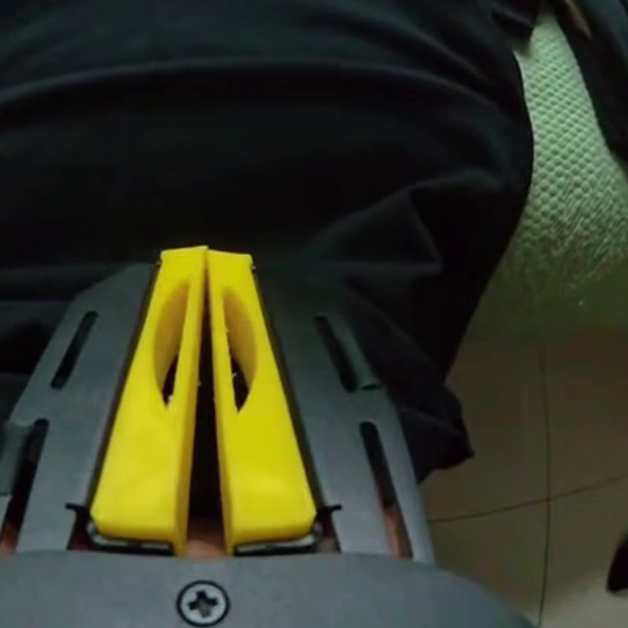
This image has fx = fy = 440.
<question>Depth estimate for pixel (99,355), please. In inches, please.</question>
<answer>3.1 in</answer>
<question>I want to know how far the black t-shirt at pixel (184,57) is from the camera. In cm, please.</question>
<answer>21.3 cm</answer>
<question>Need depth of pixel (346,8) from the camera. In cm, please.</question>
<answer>23.0 cm</answer>
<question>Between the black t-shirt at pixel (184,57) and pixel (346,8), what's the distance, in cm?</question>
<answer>10.5 cm</answer>
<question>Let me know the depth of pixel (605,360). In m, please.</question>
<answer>0.707 m</answer>
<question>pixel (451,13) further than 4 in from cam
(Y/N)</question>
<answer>Y</answer>
